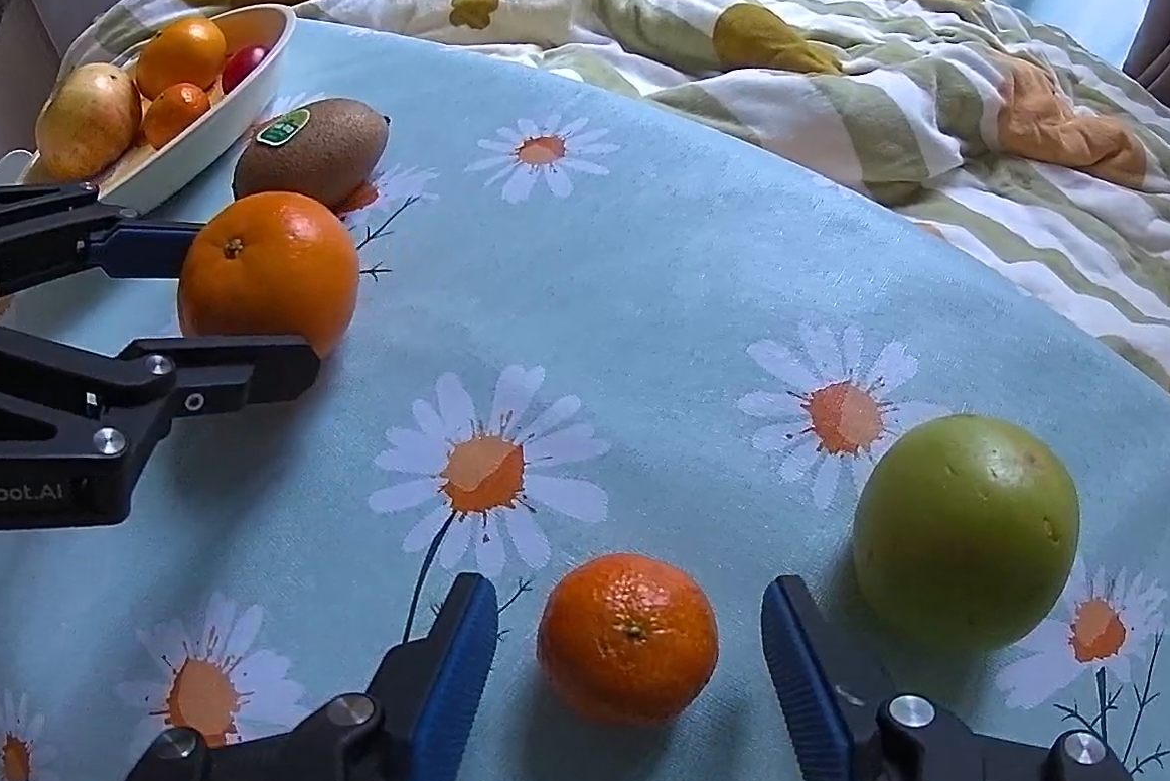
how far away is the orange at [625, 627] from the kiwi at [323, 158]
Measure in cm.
18.6 cm
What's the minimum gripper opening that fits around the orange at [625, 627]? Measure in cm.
3.3 cm
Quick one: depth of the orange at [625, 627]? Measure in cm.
10.3 cm
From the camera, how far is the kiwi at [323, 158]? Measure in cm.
18.4 cm
